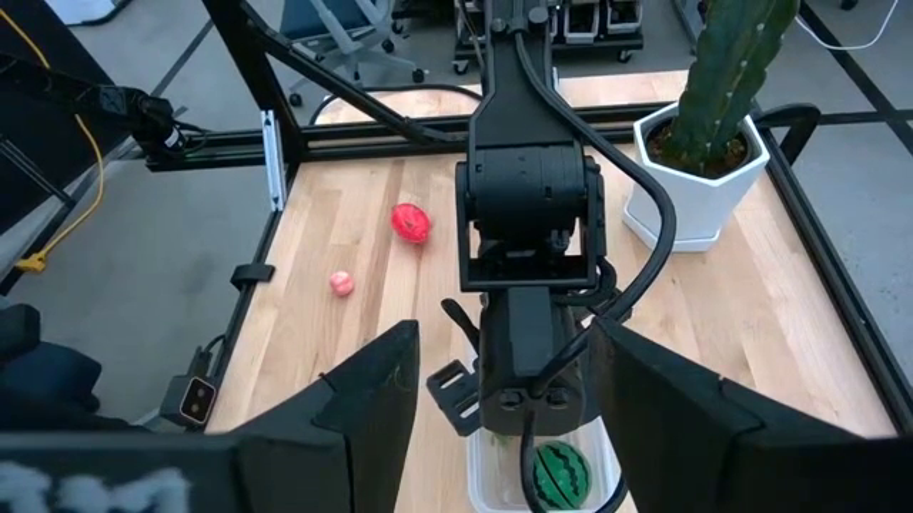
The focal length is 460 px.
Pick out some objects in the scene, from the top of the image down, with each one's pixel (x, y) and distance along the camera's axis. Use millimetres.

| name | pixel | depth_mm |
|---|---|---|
| blue office chair | [348, 34] | 2153 |
| green cactus | [738, 42] | 400 |
| white hexagonal pot | [704, 205] | 509 |
| red ball | [408, 221] | 622 |
| pink ball | [341, 282] | 599 |
| green watermelon ball | [561, 472] | 412 |
| clear plastic container | [494, 482] | 455 |

